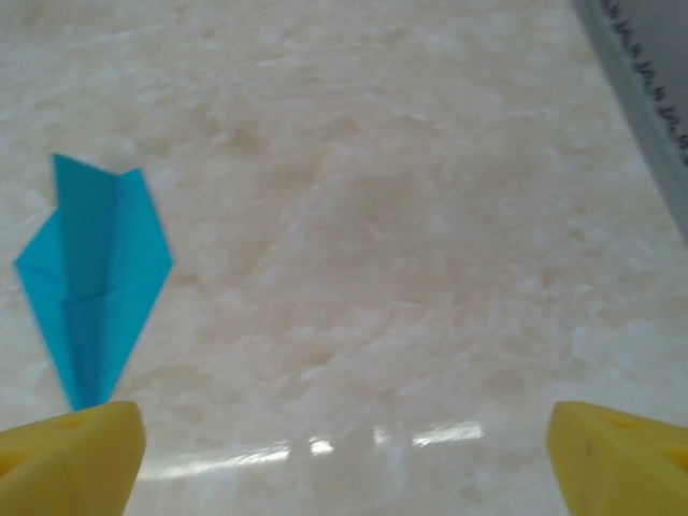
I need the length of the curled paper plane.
Around 16.1 cm, longest side.
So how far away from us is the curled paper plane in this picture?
About 31.8 cm.
